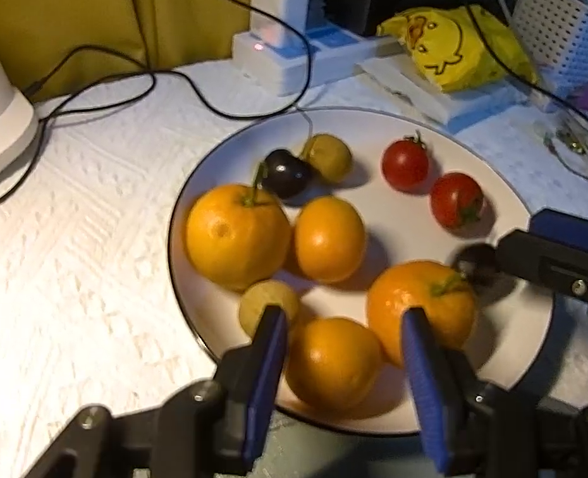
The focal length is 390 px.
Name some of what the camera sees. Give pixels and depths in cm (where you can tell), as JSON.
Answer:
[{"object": "stemmed orange", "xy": [423, 300]}, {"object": "plate", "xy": [523, 219]}, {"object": "dark cherry", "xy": [286, 174], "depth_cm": 18.8}, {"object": "small tan fruit", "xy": [261, 300]}]

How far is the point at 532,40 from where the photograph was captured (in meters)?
0.32

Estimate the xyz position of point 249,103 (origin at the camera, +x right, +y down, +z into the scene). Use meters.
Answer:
(-0.034, -0.097, 0.267)

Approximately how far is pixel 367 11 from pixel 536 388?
0.969 ft

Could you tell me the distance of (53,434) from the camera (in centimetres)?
12.2

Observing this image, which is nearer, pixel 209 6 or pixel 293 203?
pixel 293 203

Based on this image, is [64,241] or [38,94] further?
[38,94]

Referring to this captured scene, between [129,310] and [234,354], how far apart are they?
87mm

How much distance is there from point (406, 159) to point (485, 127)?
12.7 cm

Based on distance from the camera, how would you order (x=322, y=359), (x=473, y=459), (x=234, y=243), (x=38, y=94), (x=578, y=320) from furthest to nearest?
(x=38, y=94) > (x=578, y=320) > (x=234, y=243) > (x=322, y=359) > (x=473, y=459)

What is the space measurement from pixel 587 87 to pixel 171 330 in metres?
0.44

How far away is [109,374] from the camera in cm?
14.3

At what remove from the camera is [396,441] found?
0.13 meters

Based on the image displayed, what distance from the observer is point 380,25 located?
0.875 feet

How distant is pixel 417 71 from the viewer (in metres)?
0.28

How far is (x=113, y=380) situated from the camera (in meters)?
0.14

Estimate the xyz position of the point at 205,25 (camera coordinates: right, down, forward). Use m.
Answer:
(-0.076, -0.169, 0.273)

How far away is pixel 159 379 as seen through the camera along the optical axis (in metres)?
0.14
